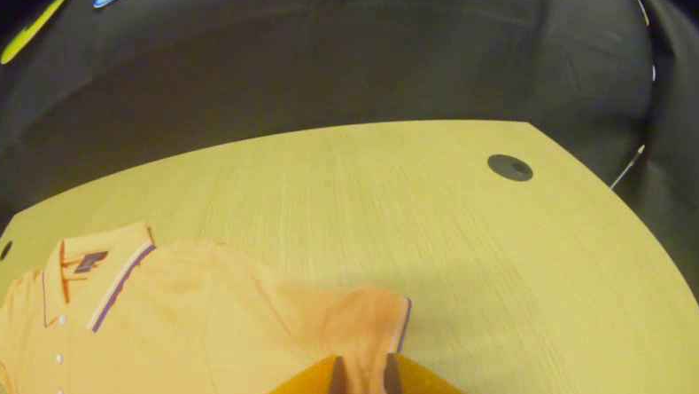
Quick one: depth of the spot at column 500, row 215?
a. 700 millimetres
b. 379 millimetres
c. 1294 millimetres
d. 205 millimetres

d

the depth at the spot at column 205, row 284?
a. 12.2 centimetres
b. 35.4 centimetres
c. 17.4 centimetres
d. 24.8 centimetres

c

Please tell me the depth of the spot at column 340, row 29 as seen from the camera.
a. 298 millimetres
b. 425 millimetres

a

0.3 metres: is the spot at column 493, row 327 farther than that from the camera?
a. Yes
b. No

b

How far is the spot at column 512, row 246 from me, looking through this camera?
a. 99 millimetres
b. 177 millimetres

b

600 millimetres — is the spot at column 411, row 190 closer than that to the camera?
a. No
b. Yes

b

